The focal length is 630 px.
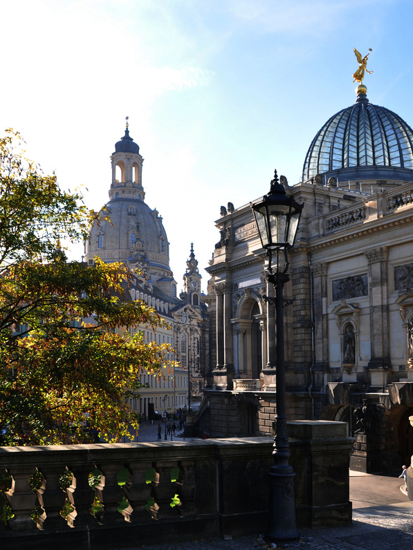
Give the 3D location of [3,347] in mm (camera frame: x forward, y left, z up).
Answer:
(14490, 4609, -1653)

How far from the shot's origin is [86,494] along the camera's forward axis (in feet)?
25.3

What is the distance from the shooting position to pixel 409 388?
94.7 feet

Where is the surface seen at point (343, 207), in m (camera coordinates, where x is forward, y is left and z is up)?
(39.12, -8.55, 4.21)

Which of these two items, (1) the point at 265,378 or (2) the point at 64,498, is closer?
(2) the point at 64,498

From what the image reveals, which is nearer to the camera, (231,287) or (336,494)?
(336,494)

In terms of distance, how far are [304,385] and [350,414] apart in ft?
19.8

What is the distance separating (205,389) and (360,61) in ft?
96.5

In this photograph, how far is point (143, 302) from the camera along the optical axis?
16159 mm

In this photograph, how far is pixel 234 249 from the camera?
155 ft

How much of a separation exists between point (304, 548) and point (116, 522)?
2.37 m

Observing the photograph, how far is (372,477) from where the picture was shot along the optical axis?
2861cm

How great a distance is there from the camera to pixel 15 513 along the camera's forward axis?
7348 mm

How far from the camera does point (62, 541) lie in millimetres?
7464

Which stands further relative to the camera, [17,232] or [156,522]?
[17,232]

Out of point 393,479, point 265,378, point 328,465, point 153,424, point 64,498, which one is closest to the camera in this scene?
point 64,498

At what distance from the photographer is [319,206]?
41330 mm

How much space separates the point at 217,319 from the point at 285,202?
39.8 metres

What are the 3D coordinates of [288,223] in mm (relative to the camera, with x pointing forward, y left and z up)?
(9854, -1280, 808)

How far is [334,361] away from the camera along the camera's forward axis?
37.2m

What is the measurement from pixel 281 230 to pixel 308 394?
30.0m

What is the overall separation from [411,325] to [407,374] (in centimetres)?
245

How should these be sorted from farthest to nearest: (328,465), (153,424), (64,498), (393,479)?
(153,424), (393,479), (328,465), (64,498)
